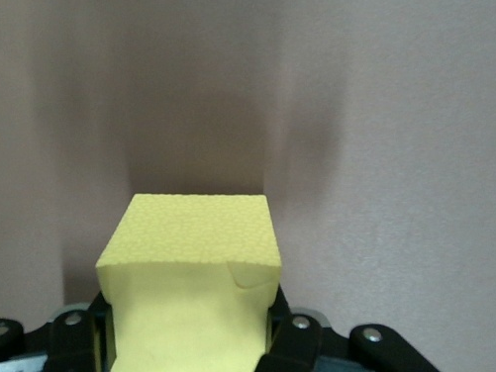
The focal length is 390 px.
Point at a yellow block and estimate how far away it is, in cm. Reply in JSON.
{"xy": [189, 264], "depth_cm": 12.1}
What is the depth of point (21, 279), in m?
0.22
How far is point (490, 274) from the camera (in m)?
0.17
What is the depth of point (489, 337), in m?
0.17
